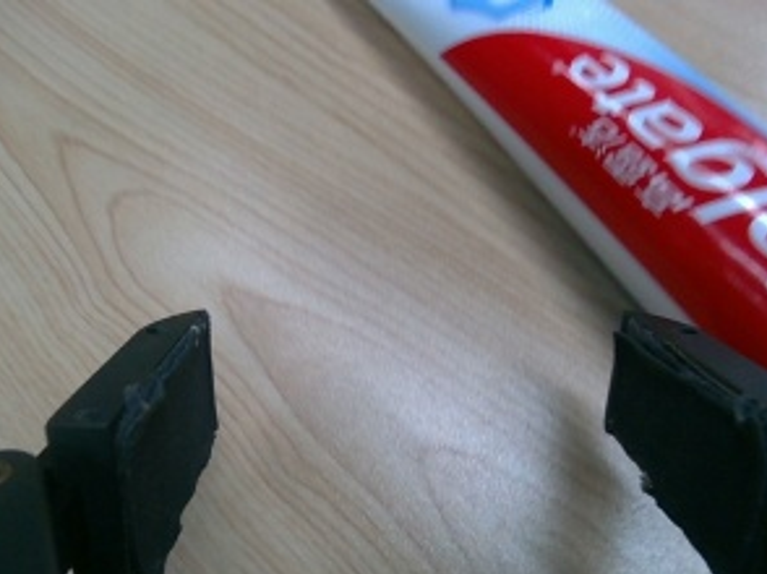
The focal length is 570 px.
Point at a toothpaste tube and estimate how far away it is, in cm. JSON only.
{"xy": [744, 249], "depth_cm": 9.3}
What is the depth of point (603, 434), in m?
0.113
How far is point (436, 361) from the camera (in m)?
0.122
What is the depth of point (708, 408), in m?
0.069
